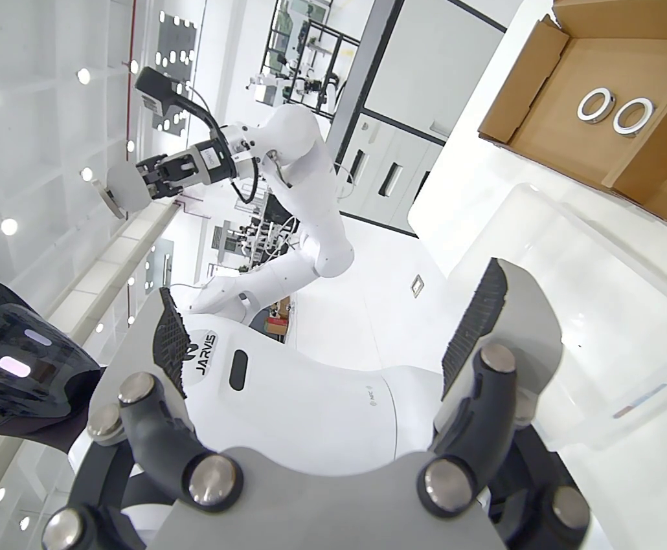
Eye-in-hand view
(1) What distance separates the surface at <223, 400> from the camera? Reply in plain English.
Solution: In camera coordinates, the surface at <223, 400> has a depth of 40.4 cm.
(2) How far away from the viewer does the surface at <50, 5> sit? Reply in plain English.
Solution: From the viewpoint of this photo, the surface at <50, 5> is 313.1 cm away.
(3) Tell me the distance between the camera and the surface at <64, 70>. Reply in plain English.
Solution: Looking through the camera, the surface at <64, 70> is about 362.1 cm away.
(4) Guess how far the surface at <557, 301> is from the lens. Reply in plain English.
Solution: Along the camera's viewing axis, the surface at <557, 301> is 44.2 cm out.
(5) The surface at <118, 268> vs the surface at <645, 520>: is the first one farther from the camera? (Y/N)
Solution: Y
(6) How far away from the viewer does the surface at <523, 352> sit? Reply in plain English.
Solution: The distance between the lens and the surface at <523, 352> is 7.7 cm.
